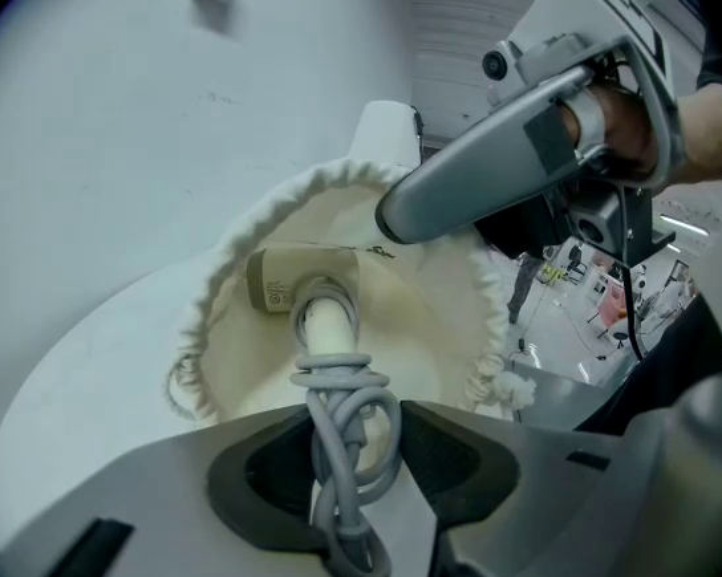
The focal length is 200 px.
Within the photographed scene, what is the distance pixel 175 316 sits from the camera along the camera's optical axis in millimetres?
193

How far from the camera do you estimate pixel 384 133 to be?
0.436 meters

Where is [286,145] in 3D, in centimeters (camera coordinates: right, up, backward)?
(-20.7, 40.5, -48.5)

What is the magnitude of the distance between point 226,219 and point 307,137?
38.0 centimetres

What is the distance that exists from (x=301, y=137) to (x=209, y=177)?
336 millimetres

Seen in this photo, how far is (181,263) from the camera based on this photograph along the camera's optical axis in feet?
0.997

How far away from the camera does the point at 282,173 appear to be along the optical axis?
51.1cm

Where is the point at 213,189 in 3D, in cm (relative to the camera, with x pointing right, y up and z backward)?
(-30.4, 21.3, -34.2)

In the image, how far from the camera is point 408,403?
83 millimetres

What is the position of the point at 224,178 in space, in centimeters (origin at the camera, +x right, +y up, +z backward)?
(-29.0, 24.3, -35.9)

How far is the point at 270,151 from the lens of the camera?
1.459 ft

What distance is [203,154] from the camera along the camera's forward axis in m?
0.294

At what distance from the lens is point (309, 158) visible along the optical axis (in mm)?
597

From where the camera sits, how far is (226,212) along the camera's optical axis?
0.391 meters
